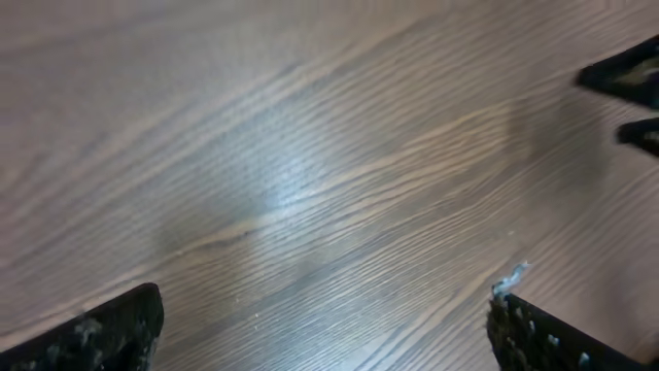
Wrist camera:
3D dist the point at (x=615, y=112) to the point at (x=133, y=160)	56.4 cm
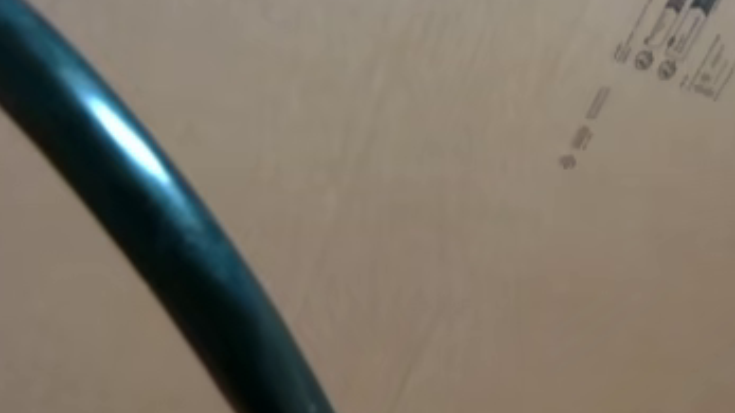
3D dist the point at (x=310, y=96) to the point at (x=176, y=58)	9.9 cm
